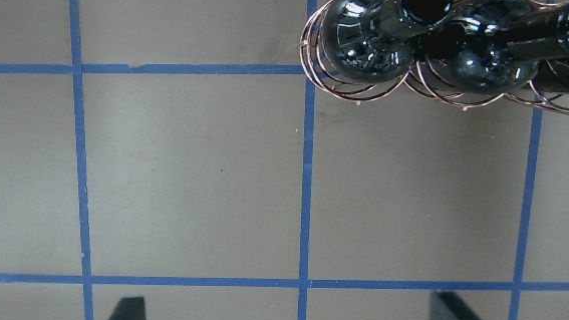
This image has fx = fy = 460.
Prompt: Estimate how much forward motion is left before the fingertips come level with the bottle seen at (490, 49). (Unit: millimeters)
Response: 147 millimeters

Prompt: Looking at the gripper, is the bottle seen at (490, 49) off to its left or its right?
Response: right

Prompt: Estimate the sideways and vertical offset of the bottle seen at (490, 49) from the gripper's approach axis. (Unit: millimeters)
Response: right 142 millimeters; up 99 millimeters

